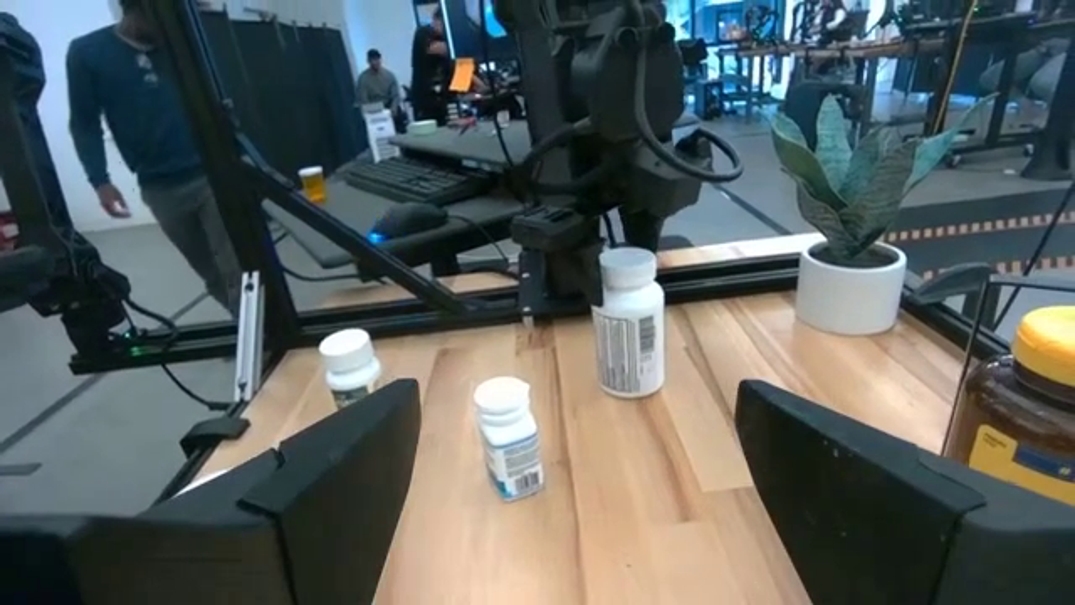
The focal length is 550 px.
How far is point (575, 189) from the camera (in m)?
0.437
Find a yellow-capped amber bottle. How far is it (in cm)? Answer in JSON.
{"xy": [1013, 422], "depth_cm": 21.8}
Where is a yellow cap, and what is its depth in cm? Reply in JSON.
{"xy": [1043, 347], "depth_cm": 21.0}
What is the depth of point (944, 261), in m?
2.514
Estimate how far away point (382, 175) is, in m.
1.151
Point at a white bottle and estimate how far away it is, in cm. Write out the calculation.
Pixel: (629, 318)
Opposite edges: (629, 247), (629, 397)
Size in pixels = 397 - 247 = 150 px
Real size: about 13.7 cm
Distance = focal length * real size / size in pixels = 550 * 13.7 / 150 = 50.2 cm
